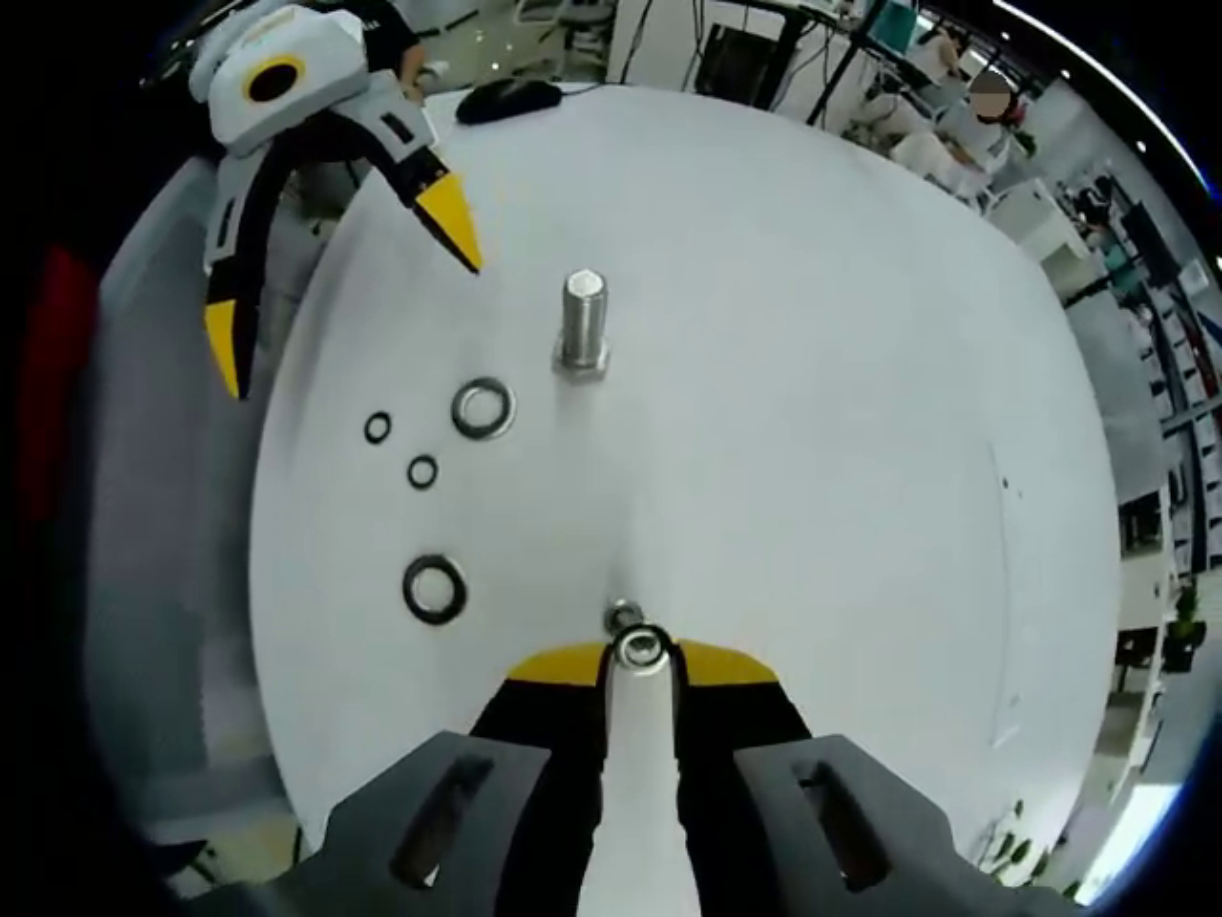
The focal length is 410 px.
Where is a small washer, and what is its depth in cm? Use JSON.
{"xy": [482, 386], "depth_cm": 20.6}
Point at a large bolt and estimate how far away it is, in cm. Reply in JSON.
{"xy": [579, 358], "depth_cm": 19.9}
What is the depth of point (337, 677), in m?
0.16
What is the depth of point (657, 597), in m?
0.19
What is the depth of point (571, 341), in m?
0.19
